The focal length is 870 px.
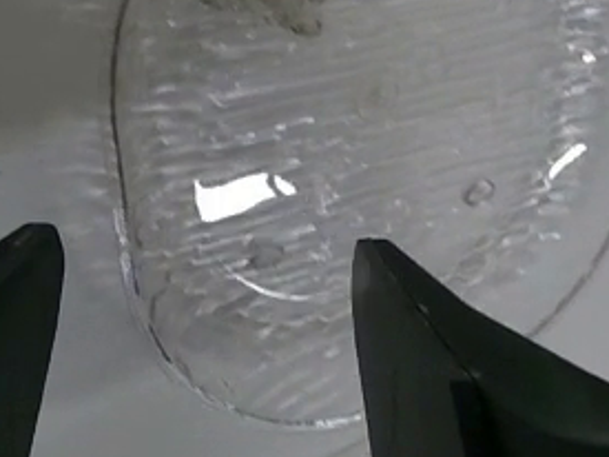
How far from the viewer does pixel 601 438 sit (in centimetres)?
6.2

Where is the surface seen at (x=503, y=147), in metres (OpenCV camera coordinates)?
(0.052, -0.022, 0.231)

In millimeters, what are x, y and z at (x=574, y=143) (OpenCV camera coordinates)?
(74, -24, 244)

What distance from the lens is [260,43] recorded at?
182 mm

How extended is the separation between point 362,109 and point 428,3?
0.095 ft

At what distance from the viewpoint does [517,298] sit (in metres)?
0.256

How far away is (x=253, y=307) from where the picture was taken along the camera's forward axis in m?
0.208

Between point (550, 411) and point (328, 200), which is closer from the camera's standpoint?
point (550, 411)

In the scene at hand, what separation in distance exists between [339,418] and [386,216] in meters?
0.057

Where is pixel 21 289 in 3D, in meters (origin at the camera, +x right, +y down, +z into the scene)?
(-0.041, 0.009, 0.125)

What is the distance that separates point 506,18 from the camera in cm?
21.5

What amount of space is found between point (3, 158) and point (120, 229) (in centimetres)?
3.0

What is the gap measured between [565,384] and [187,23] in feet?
0.372

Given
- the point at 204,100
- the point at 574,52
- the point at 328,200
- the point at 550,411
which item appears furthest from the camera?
the point at 574,52

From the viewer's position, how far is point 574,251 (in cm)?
26.2

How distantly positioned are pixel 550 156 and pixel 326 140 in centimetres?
7.4

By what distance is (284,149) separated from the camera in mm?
196

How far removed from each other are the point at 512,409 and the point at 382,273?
0.048 m

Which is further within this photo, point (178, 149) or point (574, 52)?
point (574, 52)

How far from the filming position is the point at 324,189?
206 mm

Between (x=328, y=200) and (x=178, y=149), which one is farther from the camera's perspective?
(x=328, y=200)

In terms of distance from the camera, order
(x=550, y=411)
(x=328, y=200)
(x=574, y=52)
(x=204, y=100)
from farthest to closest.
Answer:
(x=574, y=52), (x=328, y=200), (x=204, y=100), (x=550, y=411)

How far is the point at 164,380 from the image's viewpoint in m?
0.203
